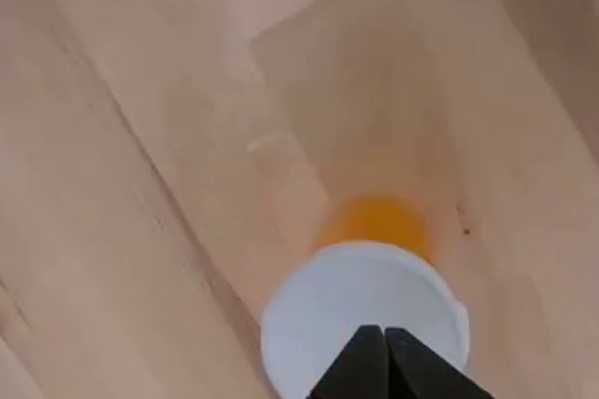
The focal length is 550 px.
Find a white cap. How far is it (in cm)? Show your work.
Position in the image: (364, 283)
Edge pixels: (263, 337), (453, 295)
Size in pixels = √((453 − 263)² + (337 − 295)²) = 195 px
Actual size ≈ 4.2 cm
Depth = focal length × actual size ÷ size in pixels = 550 × 4.2 ÷ 195 = 11.8 cm
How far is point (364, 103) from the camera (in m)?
0.169
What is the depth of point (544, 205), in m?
0.173
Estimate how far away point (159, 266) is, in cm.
19.3
